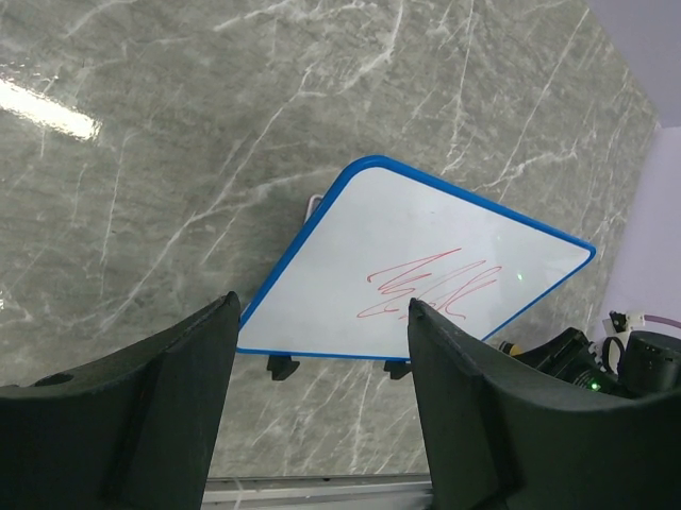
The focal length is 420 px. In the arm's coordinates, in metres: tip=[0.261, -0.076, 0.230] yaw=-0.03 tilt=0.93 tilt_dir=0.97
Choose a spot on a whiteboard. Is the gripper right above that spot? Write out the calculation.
Whiteboard: at (394, 236)
Spot straight below the gripper: (168, 247)
Gap right in the image ≈ 0.120 m
Gap up in the image ≈ 0.014 m
Image right, in the arm's axes = (cos(yaw), sin(yaw)) = (cos(-0.03), sin(-0.03)) = (1.000, -0.030)
Image up, in the arm's axes = (-sin(yaw), cos(yaw)) = (0.030, 1.000)
Move = gap right · image right + gap up · image up = 0.120 · (1.000, -0.030) + 0.014 · (0.030, 1.000) = (0.120, 0.010) m
New position = tip + move = (0.261, -0.076) + (0.120, 0.010) = (0.381, -0.066) m
Length of the move = √(0.120² + 0.010²) = 0.120 m
Lined up (within 0.02 m)? 0.120 ≥ 0.02, so no
